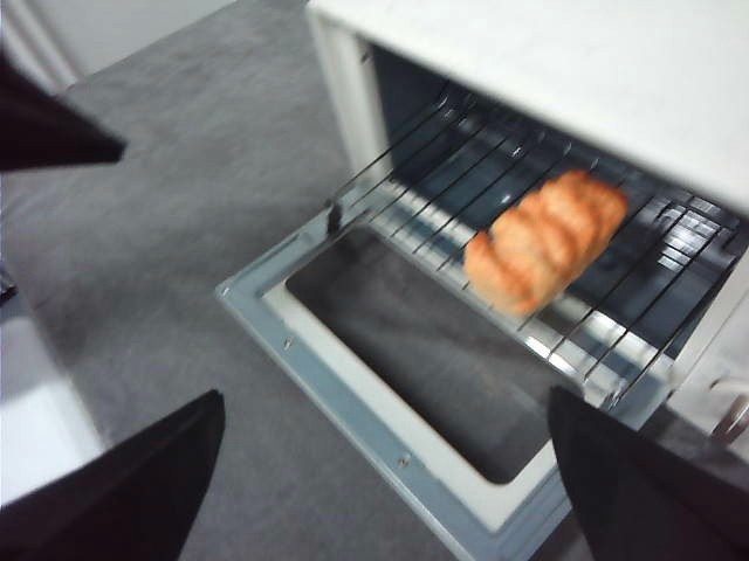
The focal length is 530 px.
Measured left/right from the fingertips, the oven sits 1.5 in right.
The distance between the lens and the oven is 15.4 in.
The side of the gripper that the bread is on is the right.
